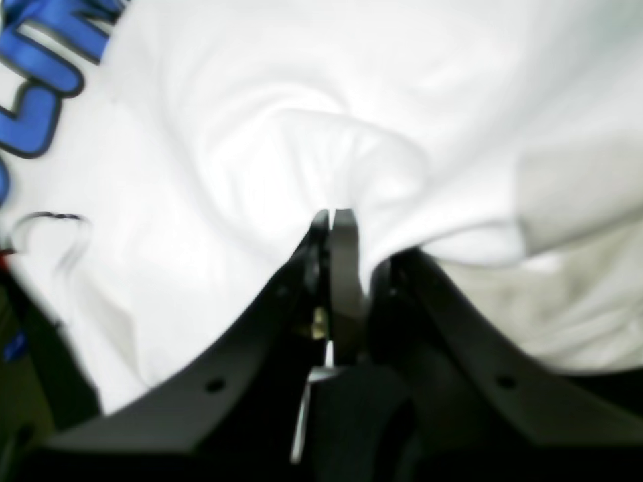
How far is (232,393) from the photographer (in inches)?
2.24

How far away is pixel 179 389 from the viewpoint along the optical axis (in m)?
0.059

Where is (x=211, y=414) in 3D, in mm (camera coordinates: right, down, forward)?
(-15, 24, 53)

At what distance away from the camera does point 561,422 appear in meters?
0.047

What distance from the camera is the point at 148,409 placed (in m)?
0.055

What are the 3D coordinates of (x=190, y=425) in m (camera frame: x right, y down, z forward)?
(-0.017, 0.025, 0.051)

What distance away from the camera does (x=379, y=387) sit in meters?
0.169

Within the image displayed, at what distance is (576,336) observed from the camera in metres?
0.117

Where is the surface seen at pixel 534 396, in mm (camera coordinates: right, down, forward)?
(32, 23, 52)

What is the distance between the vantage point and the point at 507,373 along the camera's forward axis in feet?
0.185

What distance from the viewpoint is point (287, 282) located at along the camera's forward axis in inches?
3.33

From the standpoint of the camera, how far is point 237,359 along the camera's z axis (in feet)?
0.212
